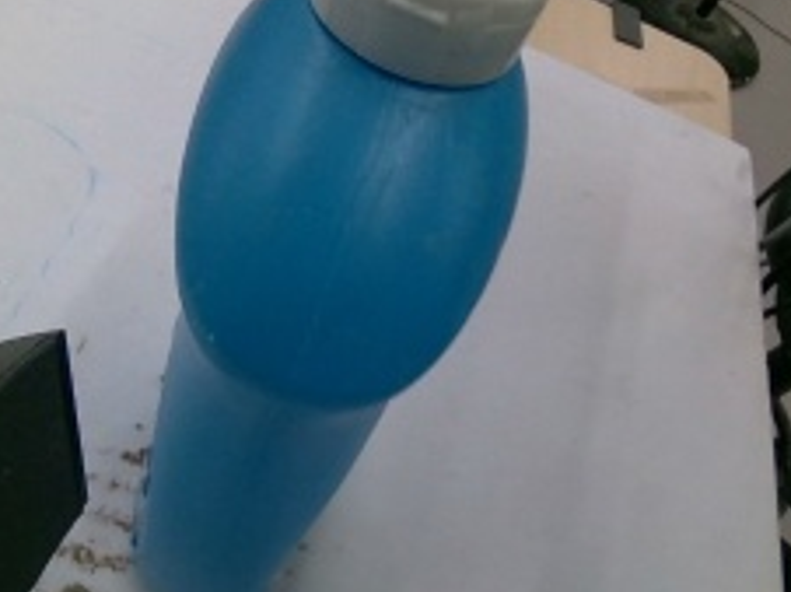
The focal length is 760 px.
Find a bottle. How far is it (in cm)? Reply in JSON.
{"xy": [358, 124], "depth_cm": 10.1}
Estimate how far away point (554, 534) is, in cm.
27.3
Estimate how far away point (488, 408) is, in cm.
29.2
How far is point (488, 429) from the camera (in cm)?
28.8
